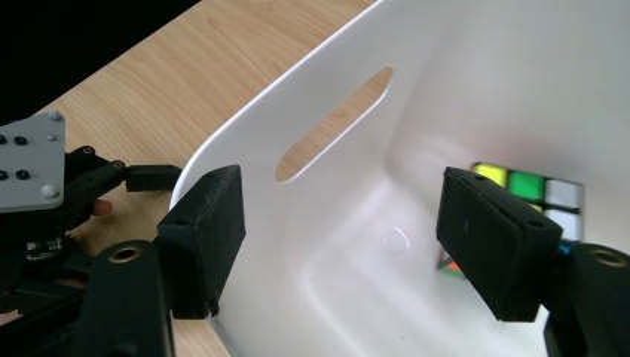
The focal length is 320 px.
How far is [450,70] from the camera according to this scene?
185 mm

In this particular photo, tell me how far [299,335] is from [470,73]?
0.184 m

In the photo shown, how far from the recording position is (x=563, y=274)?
0.063m

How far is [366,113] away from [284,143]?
6.0cm

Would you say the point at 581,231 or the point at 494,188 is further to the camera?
the point at 581,231

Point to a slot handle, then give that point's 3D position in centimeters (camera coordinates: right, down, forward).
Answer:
[335, 124], at (1.8, -4.8, 28.5)

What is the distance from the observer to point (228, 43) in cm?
34.7

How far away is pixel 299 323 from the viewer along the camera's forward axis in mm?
203

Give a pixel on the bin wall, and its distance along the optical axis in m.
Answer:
[327, 95], 0.140 m

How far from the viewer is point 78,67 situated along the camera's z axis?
460 mm

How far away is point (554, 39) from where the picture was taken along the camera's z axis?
14.7 cm

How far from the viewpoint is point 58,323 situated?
6.1 cm

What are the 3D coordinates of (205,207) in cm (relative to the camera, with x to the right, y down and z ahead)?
(-2.5, 0.7, 7.4)

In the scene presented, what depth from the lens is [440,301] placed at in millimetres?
206

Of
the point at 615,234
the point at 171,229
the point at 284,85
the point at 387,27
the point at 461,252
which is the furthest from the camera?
the point at 615,234

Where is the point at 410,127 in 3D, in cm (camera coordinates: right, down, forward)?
(6.7, -3.5, 22.3)

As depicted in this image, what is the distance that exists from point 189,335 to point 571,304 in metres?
0.226

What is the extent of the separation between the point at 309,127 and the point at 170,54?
28.1cm

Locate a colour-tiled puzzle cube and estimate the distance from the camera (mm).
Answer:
(529, 185), 191 mm

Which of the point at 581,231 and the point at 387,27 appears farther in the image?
the point at 581,231
